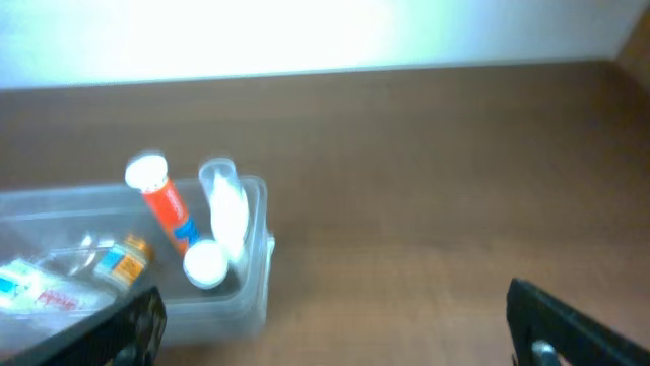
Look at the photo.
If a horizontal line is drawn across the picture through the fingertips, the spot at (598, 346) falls below it.
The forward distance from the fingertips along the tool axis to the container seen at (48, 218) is 9.2 in.
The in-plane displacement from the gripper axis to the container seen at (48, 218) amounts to 11.8 in left and 4.4 in down.
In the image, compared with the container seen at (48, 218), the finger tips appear lower.
